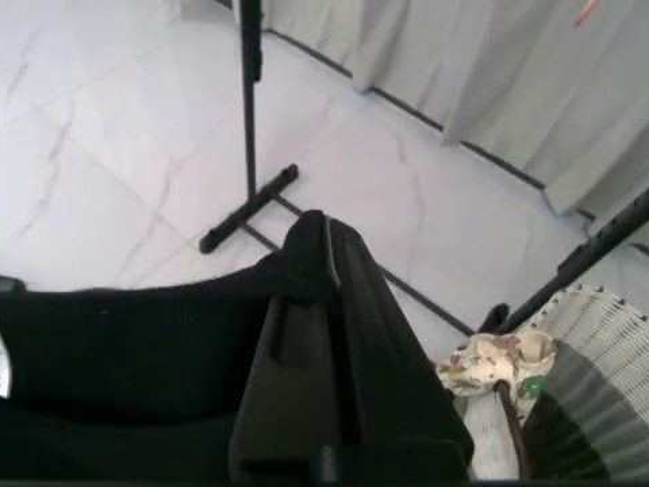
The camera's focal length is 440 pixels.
I need to know: is the surface at (206, 25) over 0.8 meters from the camera? (yes/no)

Yes

Range to the surface at (93, 73) in meters? Leave out the unit.

1.54

Please tell me the depth of the surface at (202, 195) as seen from the camera. Measure in meters. Leave out the unit.

1.31

I'd like to know the distance between the surface at (578, 375) and the surface at (569, 26). Measure in meters. Leave out the unit.

0.88

Is the surface at (215, 46) less than 3 meters out from the lens? (yes/no)

Yes

